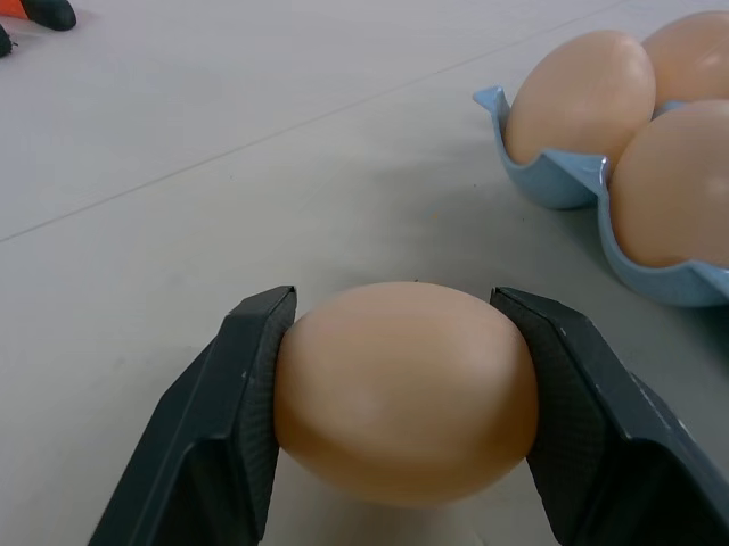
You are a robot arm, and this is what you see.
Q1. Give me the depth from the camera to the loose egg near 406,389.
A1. 7 centimeters.

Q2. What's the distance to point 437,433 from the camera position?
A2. 7 centimeters.

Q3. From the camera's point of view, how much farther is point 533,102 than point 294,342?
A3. 6 centimeters.

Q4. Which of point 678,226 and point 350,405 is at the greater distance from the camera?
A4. Point 678,226.

